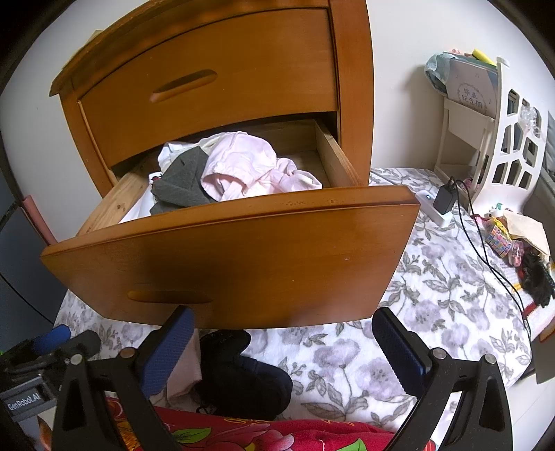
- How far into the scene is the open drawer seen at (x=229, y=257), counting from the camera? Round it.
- It's about 13 cm away.
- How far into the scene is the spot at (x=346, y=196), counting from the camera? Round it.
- It's about 10 cm away.
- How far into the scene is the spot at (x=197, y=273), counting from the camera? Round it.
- It's about 14 cm away.
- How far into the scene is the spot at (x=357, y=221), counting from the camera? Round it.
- It's about 11 cm away.
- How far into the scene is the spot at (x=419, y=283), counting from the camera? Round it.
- It's about 34 cm away.
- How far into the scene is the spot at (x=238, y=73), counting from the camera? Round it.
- It's about 19 cm away.
